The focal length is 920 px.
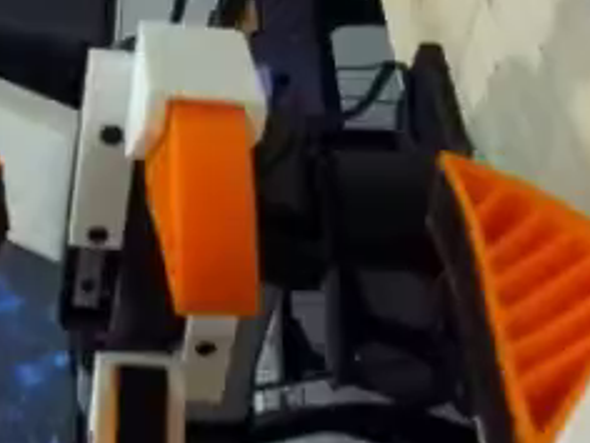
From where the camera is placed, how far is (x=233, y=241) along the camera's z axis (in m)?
0.22

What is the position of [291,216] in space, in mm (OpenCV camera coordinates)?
(-2, -3, 432)

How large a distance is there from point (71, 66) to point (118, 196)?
0.330 ft

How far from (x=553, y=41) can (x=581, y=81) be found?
31 mm

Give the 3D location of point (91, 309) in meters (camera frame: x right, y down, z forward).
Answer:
(-0.077, 0.033, 0.343)

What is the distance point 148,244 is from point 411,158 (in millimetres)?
188

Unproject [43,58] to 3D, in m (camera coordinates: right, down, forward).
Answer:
(-0.107, -0.069, 0.377)

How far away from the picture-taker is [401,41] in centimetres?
59.4

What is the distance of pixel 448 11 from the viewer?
19.97 inches

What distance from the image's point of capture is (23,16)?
2.38m

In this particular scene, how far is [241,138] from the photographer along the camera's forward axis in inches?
9.21

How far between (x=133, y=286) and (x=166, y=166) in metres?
0.10

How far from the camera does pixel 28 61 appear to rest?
0.38 metres

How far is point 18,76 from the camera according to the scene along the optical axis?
37.4cm

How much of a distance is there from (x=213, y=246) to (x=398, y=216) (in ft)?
0.80

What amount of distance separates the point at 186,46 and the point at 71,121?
0.07m

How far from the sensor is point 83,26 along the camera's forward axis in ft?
7.85

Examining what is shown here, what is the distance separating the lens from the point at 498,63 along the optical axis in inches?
17.45
